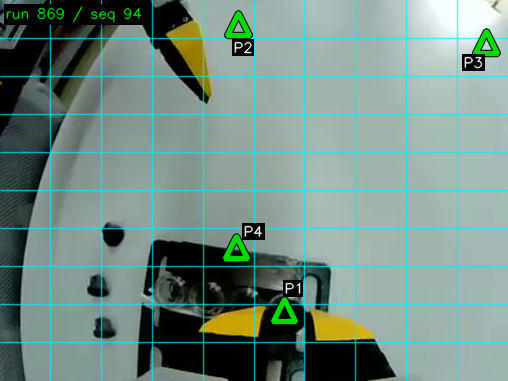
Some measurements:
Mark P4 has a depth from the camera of 19.9 centimetres.
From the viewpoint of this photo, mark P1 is 12.1 centimetres away.
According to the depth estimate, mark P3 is 30.6 centimetres from the camera.
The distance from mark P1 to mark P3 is 57.8 centimetres.
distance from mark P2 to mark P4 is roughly 26.4 centimetres
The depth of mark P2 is 28.8 centimetres.
